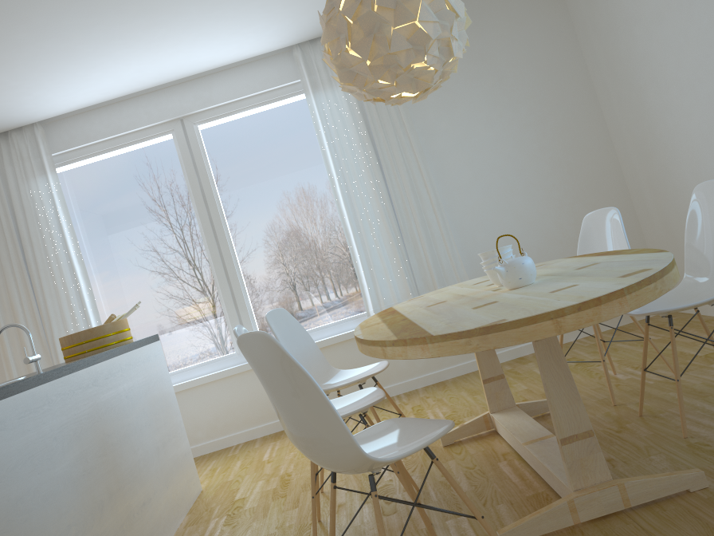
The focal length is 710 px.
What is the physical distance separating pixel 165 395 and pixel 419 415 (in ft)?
5.04

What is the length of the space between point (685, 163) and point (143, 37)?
11.3 ft

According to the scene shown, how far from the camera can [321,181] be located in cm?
535

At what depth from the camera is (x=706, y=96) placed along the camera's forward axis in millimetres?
3944

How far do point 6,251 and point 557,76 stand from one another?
14.2 feet

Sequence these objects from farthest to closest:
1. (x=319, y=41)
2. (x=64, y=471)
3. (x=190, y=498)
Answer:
1. (x=319, y=41)
2. (x=190, y=498)
3. (x=64, y=471)

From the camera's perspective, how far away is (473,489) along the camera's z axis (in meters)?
2.89

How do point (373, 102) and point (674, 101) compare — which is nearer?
point (373, 102)

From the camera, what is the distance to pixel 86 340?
3764 mm

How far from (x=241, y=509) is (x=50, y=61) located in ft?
9.19

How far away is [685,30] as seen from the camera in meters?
3.93

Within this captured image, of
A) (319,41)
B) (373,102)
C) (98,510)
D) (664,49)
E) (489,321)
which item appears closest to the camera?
(489,321)

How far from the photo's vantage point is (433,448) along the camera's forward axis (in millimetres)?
3621

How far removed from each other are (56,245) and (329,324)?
2096 millimetres

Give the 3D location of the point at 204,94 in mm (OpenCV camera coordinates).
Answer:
(-1155, -1311, 5240)

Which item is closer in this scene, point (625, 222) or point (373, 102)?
point (373, 102)

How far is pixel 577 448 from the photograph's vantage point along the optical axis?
7.64 feet

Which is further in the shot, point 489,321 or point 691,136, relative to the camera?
point 691,136

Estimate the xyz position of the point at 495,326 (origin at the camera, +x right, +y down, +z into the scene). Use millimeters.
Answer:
(376, 158, 1948)

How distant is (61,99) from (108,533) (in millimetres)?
3198

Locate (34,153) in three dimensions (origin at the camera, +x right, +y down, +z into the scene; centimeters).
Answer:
(-241, -85, 517)

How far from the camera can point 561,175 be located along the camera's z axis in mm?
5299

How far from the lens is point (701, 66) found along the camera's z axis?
390 cm
